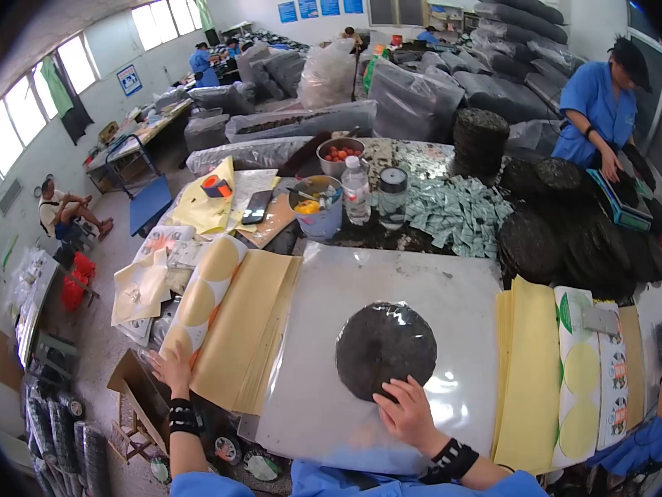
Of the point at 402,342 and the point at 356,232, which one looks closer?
the point at 402,342

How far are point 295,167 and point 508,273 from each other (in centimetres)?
77.4

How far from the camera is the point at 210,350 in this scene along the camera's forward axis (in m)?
0.522

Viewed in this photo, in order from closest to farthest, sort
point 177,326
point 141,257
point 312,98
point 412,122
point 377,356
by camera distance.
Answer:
point 377,356, point 177,326, point 141,257, point 412,122, point 312,98

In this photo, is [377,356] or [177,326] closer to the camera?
[377,356]

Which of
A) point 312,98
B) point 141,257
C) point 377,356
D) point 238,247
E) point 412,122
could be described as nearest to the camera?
point 377,356

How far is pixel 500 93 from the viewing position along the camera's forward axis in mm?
1184

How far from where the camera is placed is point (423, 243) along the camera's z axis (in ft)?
2.231

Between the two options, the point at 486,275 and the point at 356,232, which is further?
the point at 356,232

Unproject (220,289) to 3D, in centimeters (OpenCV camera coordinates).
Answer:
(-28.9, 10.4, 61.0)

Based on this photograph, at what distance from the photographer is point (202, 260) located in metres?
0.638

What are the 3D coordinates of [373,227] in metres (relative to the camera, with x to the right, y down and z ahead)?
(0.122, -0.060, 0.727)

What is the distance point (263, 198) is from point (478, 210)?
696mm

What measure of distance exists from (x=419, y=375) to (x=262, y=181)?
0.810m

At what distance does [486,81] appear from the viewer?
4.476 ft

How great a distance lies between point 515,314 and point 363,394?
39.7cm

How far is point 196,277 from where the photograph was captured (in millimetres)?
618

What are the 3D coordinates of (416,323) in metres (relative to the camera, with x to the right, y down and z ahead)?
(0.164, 0.142, 0.455)

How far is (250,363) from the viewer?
1.695ft

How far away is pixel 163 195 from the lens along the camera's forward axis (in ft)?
6.436

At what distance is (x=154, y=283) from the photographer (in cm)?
67.3

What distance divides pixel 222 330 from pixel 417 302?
471 millimetres

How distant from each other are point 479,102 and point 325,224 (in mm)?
1443
